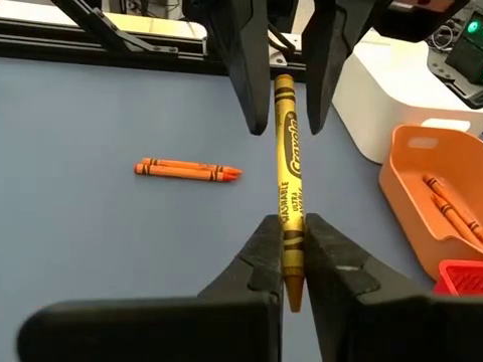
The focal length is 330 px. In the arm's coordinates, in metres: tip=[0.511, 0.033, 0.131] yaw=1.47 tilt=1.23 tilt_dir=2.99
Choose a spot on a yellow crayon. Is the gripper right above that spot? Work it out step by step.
Yellow crayon: at (288, 151)
Going straight down, the gripper lands: below the picture
Error right in the picture ≈ -0.004 m
Error up in the picture ≈ 0.028 m
Picture right, in the arm's axes = (cos(yaw), sin(yaw)) = (cos(1.47), sin(1.47)) = (0.101, 0.995)
Picture up, in the arm's axes = (-sin(yaw), cos(yaw)) = (-0.995, 0.101)
Move = error right × picture right + error up × picture up = -0.004 × (0.101, 0.995) + 0.028 × (-0.995, 0.101) = (-0.028, -0.001) m
Target = tip + move = (0.511, 0.033) + (-0.028, -0.001) = (0.483, 0.032) m
Distance to move = √((-0.028)² + (-0.001)²) = 0.028 m
Lined up (within 0.02 m)? 0.028 ≥ 0.02, so no
